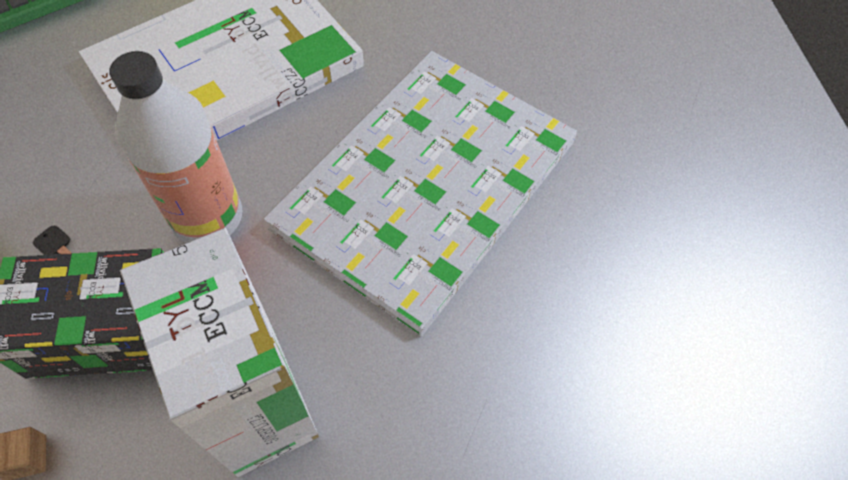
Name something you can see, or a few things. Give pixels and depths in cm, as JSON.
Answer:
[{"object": "book", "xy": [236, 55], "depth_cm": 65.6}, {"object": "box", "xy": [70, 314], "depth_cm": 47.7}]

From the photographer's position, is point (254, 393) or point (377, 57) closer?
point (254, 393)

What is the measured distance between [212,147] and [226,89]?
0.151 metres

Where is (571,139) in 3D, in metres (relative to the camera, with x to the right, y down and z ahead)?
(0.135, -0.092, 0.622)

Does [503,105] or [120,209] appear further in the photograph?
[503,105]

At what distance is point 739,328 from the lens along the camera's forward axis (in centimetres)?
55.1

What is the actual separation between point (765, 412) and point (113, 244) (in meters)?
0.541

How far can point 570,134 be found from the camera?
621 mm

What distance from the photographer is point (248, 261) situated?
57.2 centimetres

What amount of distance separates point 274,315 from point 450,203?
173 mm

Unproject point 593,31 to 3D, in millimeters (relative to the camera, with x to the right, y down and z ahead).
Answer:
(177, -218, 711)

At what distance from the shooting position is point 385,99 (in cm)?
63.7

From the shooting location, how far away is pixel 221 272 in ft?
1.271

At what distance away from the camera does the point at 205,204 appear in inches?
20.93

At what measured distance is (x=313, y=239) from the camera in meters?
0.563

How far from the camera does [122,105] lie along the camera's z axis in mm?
455

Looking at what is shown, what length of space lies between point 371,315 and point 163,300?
202mm

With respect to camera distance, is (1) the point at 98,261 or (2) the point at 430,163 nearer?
(1) the point at 98,261
